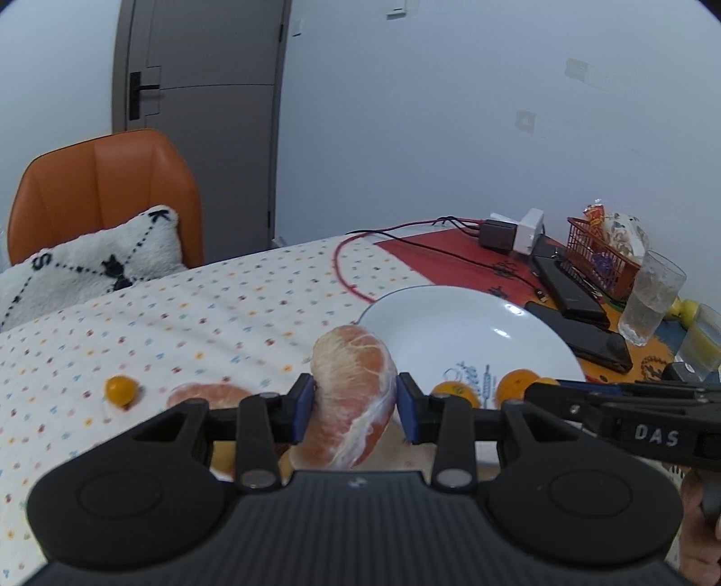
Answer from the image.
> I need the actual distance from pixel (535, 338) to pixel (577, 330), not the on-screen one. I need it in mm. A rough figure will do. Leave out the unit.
116
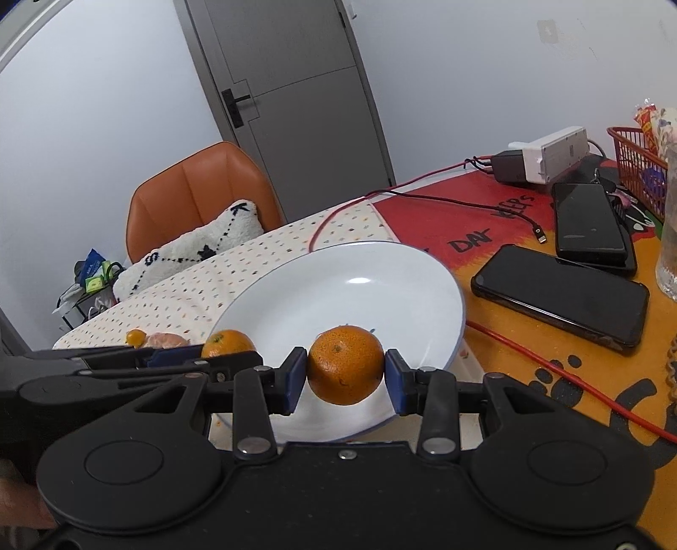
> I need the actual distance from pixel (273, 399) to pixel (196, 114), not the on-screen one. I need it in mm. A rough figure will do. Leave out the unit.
1856
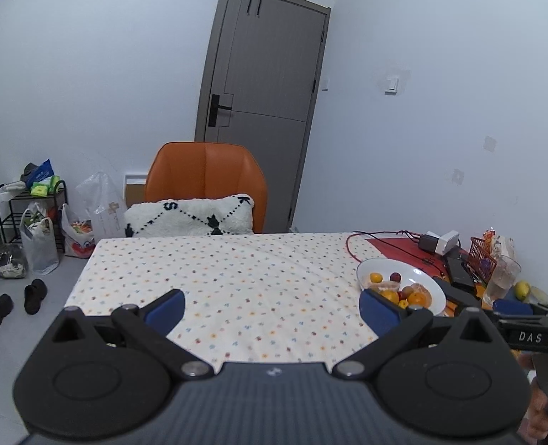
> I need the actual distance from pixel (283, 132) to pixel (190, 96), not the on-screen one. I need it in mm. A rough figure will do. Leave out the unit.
767
